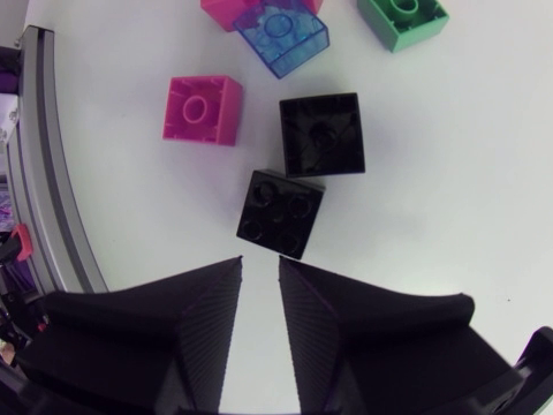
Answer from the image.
1. how far away is point column 349, row 264 from the camera in this shot
[centimeters] Format: JSON
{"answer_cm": 12.5}
2. how far away is point column 466, row 126 from the camera in this shot
[centimeters] Format: JSON
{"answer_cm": 9.9}
3. how far away is point column 383, row 198 from the camera in this shot
[centimeters] Format: JSON
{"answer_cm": 11.6}
4. how far away is point column 247, row 257 from the camera in this shot
[centimeters] Format: JSON
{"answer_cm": 13.9}
5. how far away is point column 217, row 227 from the camera in this shot
[centimeters] Format: JSON
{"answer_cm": 14.0}
